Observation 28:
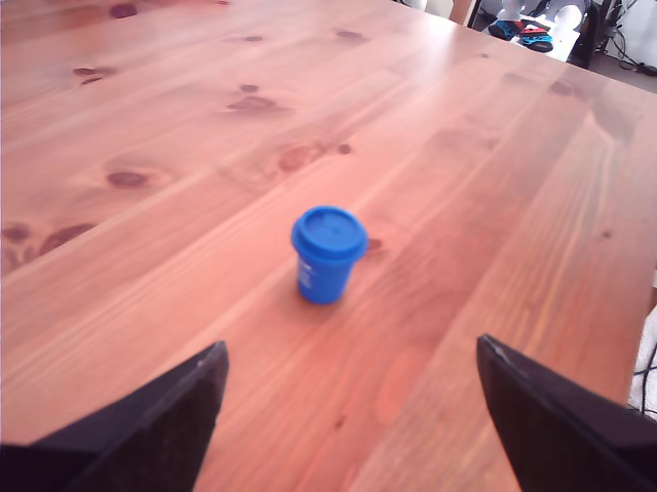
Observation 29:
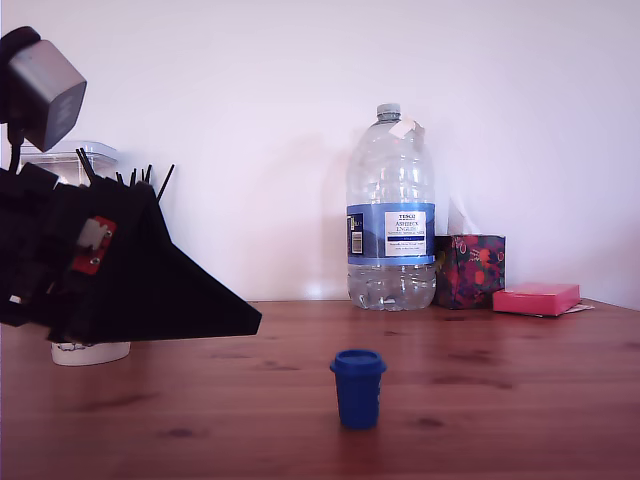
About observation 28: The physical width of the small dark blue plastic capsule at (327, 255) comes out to 0.03 m.
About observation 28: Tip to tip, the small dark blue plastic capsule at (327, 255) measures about 0.05 m.
